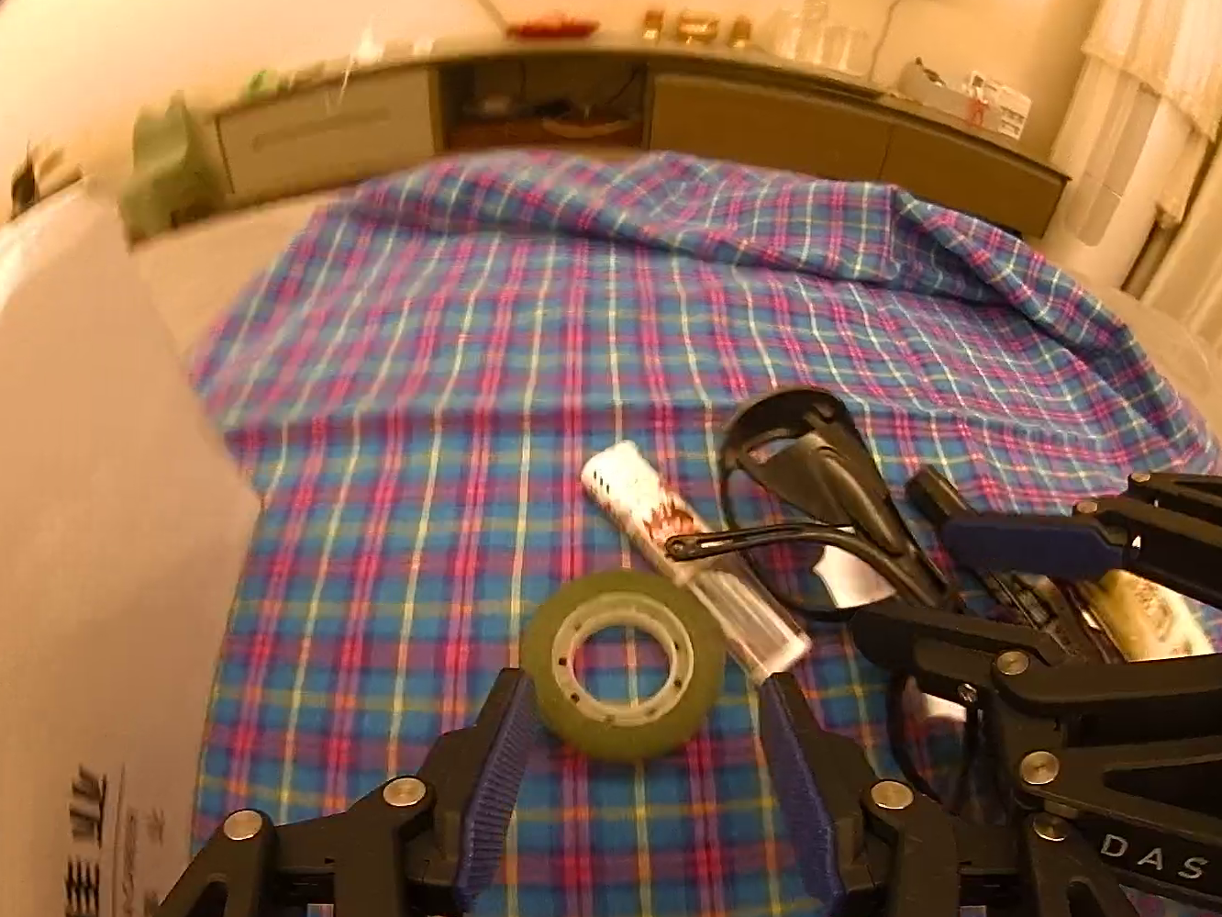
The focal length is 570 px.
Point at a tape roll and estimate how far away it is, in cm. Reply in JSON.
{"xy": [616, 731], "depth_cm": 12.2}
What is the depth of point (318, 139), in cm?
93.9
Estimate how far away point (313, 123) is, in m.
0.896
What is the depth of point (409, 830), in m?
0.067
